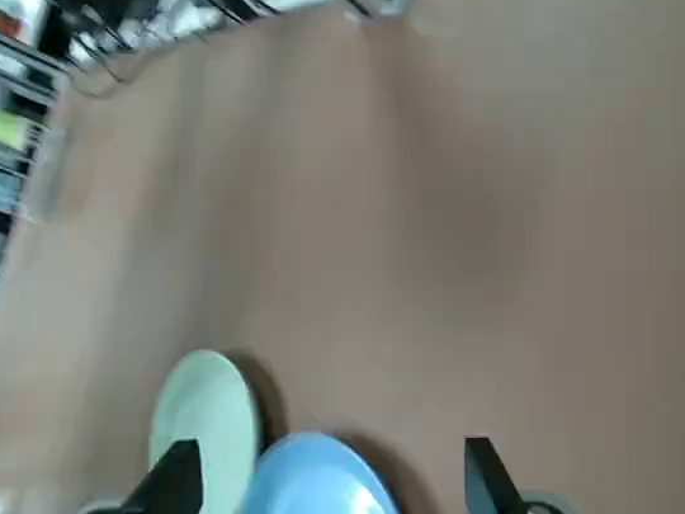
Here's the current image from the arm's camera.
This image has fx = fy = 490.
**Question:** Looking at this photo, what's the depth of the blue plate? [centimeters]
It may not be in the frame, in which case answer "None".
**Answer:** 42.4

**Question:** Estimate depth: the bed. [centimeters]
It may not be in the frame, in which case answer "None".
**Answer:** None

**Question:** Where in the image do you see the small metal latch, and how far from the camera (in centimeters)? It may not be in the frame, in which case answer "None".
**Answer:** None

